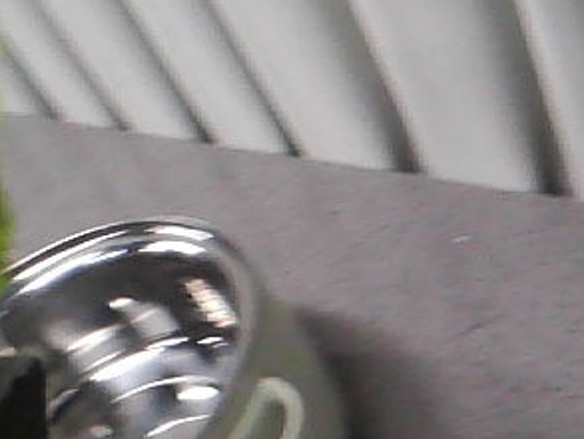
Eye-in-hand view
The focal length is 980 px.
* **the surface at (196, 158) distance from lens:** 0.954m
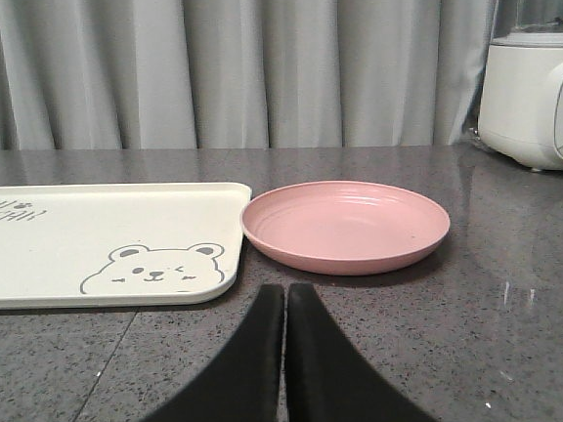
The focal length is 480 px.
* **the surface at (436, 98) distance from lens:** 0.821m
